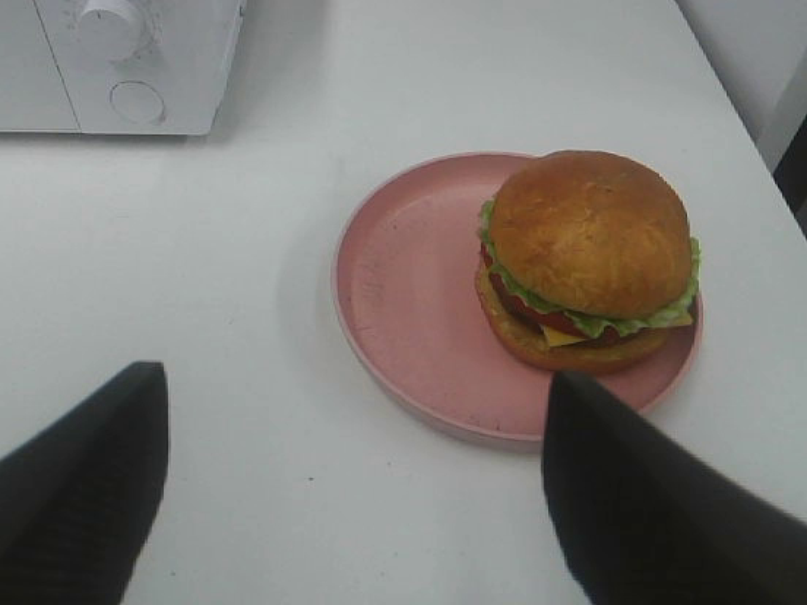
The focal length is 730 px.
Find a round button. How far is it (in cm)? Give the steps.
Location: (136, 101)
Opposite edges: (111, 102), (163, 102)
Span in pixels = 163 − 111 = 52 px
Physical span ≈ 3.5 cm
Depth = focal length × physical span ÷ span in pixels = 730 × 3.5 ÷ 52 = 49.1 cm
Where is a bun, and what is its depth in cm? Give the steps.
Location: (588, 225)
Opposite edges: (495, 207), (690, 256)
Span in pixels = √((690 − 495)² + (256 − 207)²) = 201 px
Physical span ≈ 9.6 cm
Depth = focal length × physical span ÷ span in pixels = 730 × 9.6 ÷ 201 = 34.9 cm
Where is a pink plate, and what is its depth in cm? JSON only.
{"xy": [413, 320], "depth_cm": 42.2}
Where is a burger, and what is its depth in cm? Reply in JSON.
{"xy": [585, 282], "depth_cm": 34.3}
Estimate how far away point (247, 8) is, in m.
0.668
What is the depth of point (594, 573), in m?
0.102
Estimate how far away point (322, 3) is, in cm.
67.2
